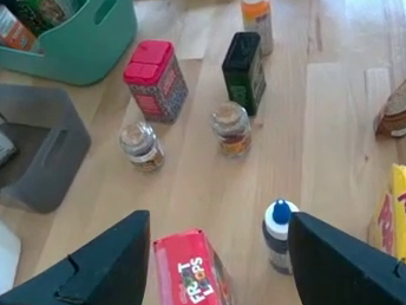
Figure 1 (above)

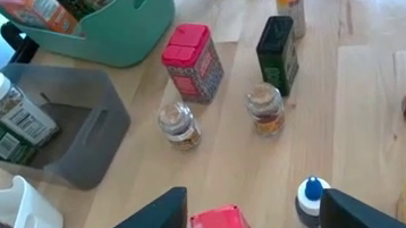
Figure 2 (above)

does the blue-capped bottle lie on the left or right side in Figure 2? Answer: Right
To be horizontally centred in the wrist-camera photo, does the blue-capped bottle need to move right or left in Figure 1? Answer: Left
